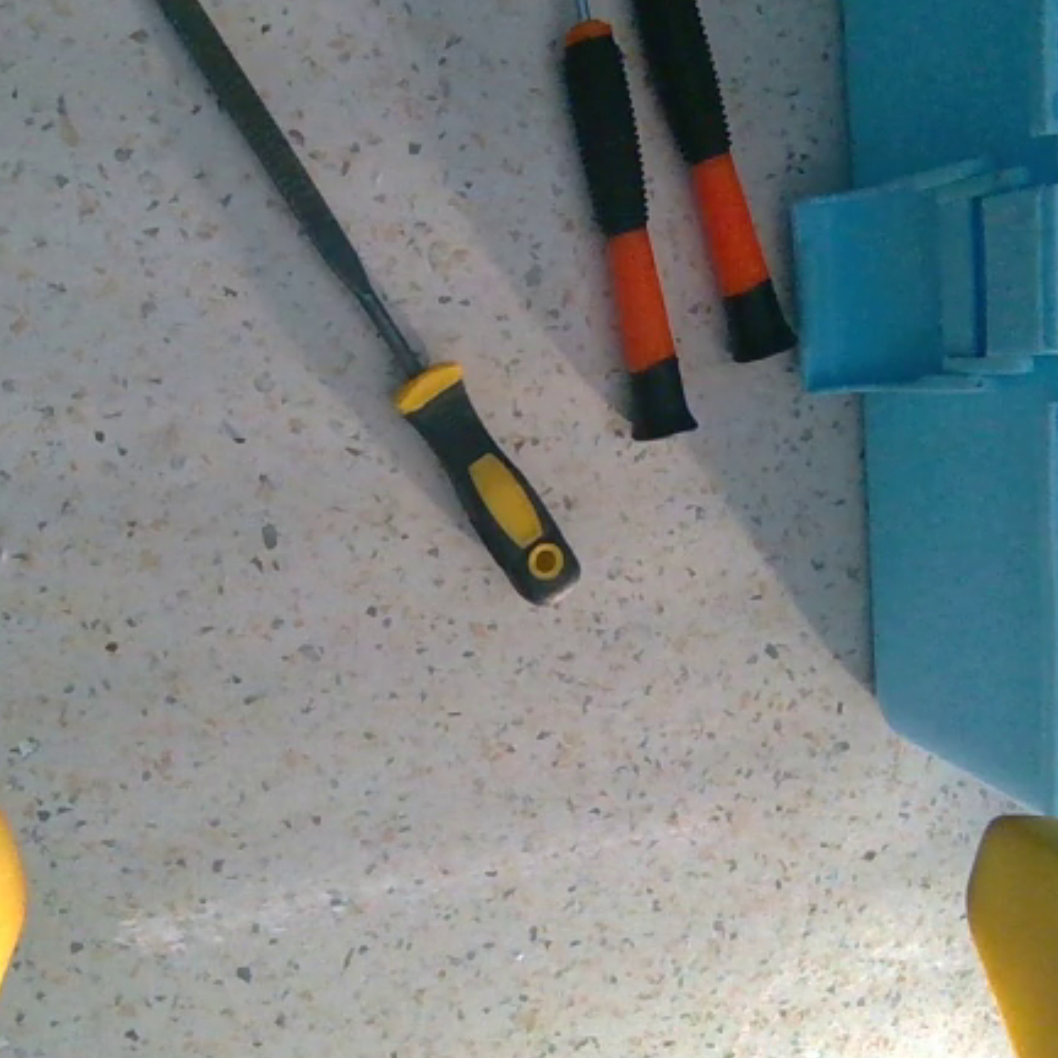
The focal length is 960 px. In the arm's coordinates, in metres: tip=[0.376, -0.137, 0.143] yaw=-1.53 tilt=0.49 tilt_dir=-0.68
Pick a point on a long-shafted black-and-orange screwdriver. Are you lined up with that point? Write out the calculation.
Long-shafted black-and-orange screwdriver: pixel (669, 28)
Where the gripper would land: (304, 604)
Gap right in the image ≈ 0.082 m
Gap up in the image ≈ 0.129 m
Image right, in the arm's axes = (cos(yaw), sin(yaw)) = (cos(-1.53), sin(-1.53)) = (0.041, -0.999)
Image up, in the arm's axes = (-sin(yaw), cos(yaw)) = (0.999, 0.041)
Move = gap right × image right + gap up × image up = 0.082 × (0.041, -0.999) + 0.129 × (0.999, 0.041) = (0.132, -0.077) m
Target = tip + move = (0.376, -0.137) + (0.132, -0.077) = (0.508, -0.214) m
Distance to move = √(0.132² + (-0.077)²) = 0.153 m
Lined up (within 0.02 m)? 0.153 ≥ 0.02, so no
